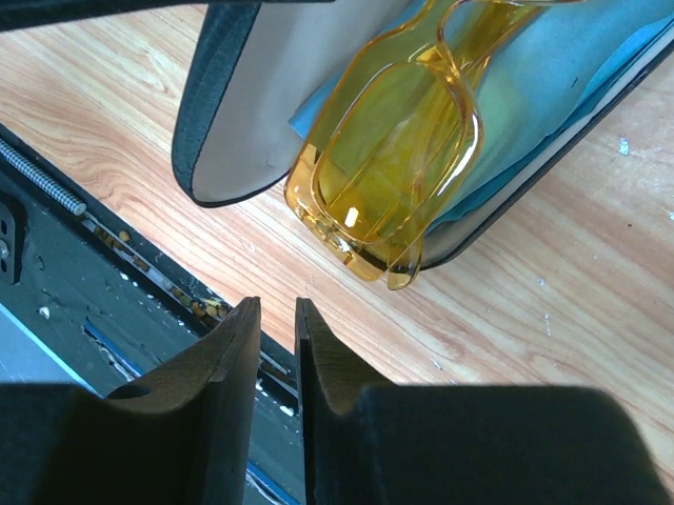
* **the spot at pixel column 544, row 51 camera distance:** 114 mm
* **the spot at pixel column 54, row 361 camera distance:** 328 mm
* **the spot at pixel column 666, row 409 camera distance:** 156 mm
* **the spot at pixel column 532, row 35 camera distance:** 114 mm
